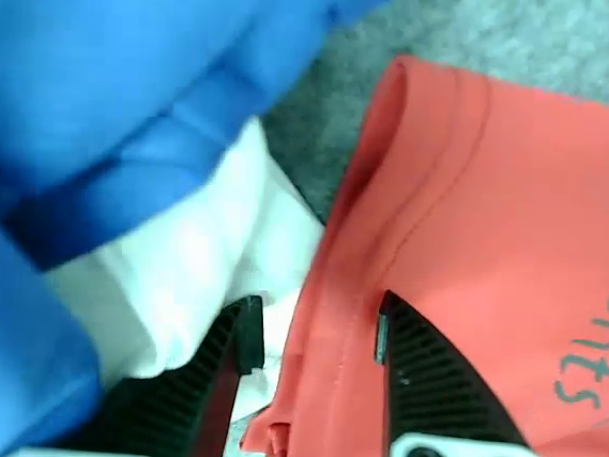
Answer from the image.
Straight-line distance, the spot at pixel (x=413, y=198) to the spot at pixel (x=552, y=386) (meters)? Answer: 0.08
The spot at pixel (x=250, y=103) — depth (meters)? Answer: 0.11
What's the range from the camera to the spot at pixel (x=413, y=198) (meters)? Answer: 0.13
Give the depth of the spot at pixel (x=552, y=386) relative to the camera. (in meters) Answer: 0.15
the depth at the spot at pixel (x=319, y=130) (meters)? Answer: 0.13
